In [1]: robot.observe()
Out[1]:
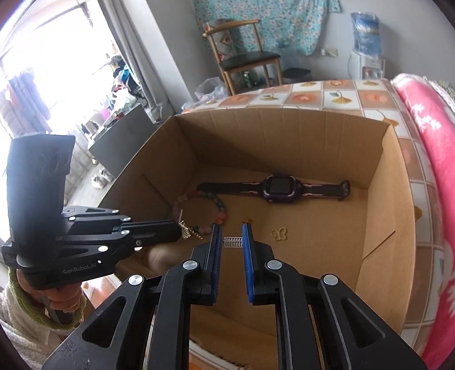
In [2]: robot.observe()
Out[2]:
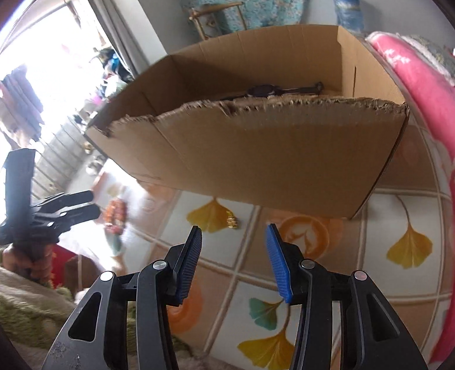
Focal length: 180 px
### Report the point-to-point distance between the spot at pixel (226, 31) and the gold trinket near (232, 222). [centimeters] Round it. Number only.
191

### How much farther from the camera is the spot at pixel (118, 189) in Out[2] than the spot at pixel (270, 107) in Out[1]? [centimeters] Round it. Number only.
7

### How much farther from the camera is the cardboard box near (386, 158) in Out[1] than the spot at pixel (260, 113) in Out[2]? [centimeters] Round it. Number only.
6

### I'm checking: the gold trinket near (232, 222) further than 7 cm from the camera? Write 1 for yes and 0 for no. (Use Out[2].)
1

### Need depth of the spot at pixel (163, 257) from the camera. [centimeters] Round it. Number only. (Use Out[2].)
17

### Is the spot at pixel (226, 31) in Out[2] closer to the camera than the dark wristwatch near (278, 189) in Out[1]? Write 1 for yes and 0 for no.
0

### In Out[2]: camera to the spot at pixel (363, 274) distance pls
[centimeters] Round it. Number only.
6

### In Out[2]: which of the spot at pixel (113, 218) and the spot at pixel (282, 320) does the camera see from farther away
spot at pixel (113, 218)

